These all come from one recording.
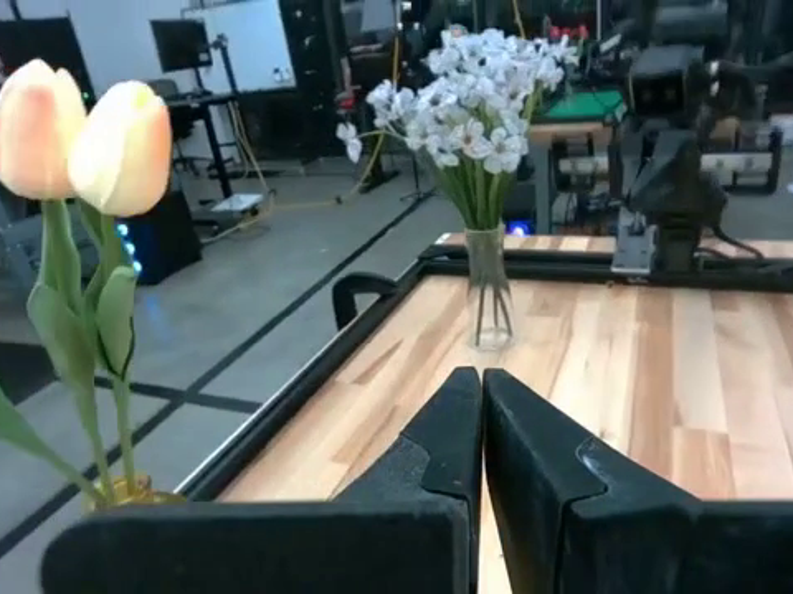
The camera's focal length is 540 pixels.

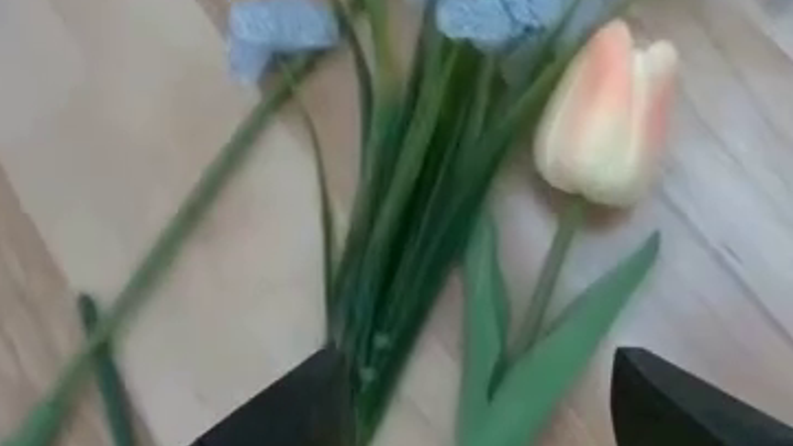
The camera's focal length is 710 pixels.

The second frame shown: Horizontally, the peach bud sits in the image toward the right.
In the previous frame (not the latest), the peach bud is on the left.
